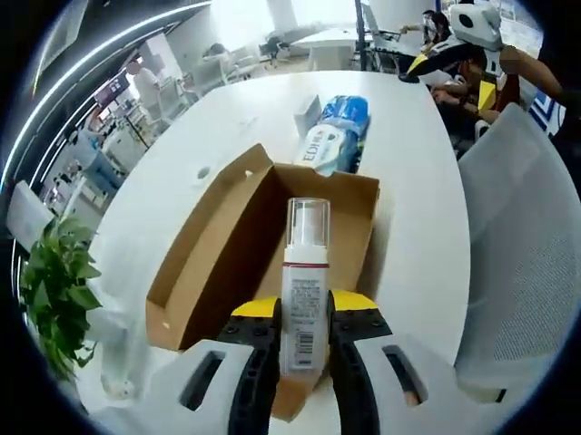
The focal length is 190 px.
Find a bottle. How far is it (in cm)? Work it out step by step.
Position in the image: (305, 266)
Edges: (282, 288), (327, 289)
Apparent size = √((327 − 282)² + (289 − 288)²) = 45 px
True size ≈ 2.5 cm
Distance = focal length × true size / apparent size = 190 × 2.5 / 45 = 10.6 cm
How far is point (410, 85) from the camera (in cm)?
53.4
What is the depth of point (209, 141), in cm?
53.9
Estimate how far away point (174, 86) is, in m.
2.375
